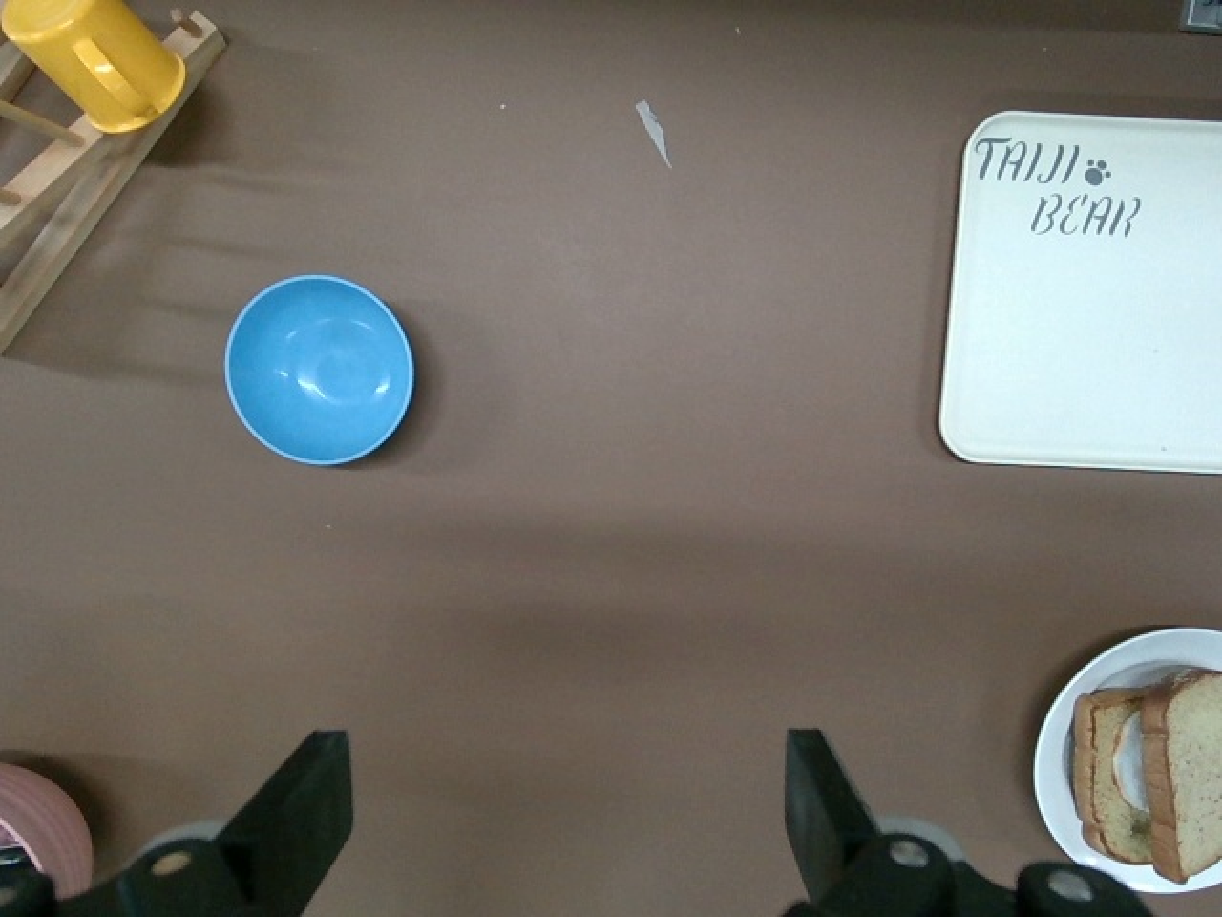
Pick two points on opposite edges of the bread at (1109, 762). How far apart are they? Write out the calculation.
Real size ≈ 13.6 cm
Endpoints: (1107, 691), (1114, 859)
Apparent size = sqrt((1114 - 1107)^2 + (859 - 691)^2) = 168 px
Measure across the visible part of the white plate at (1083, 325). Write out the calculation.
Real size ≈ 26.1 cm
Endpoints: (1079, 465), (1095, 118)
Apparent size = sqrt((1095 - 1079)^2 + (465 - 118)^2) = 347 px
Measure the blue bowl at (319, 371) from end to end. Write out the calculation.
Real size ≈ 13.5 cm
Endpoints: (319, 276), (319, 463)
Apparent size = 463 - 276 = 187 px
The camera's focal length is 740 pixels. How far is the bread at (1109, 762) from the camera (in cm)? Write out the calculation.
Distance = focal length * real size / apparent size = 740 * 13.6 / 168 = 59.9 cm
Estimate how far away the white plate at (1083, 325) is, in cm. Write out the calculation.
Distance = focal length * real size / apparent size = 740 * 26.1 / 347 = 55.7 cm
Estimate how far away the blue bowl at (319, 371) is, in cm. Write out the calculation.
Distance = focal length * real size / apparent size = 740 * 13.5 / 187 = 53.4 cm
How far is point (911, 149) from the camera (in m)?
0.556
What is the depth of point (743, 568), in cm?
59.4
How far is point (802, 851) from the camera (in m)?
0.134
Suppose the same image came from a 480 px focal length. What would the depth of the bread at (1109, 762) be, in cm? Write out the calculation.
Distance = focal length * real size / apparent size = 480 * 13.6 / 168 = 38.9 cm
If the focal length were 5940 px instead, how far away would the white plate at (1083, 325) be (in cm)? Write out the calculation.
Distance = focal length * real size / apparent size = 5940 * 26.1 / 347 = 446.8 cm
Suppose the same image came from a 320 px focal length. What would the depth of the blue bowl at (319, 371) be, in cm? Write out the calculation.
Distance = focal length * real size / apparent size = 320 * 13.5 / 187 = 23.1 cm
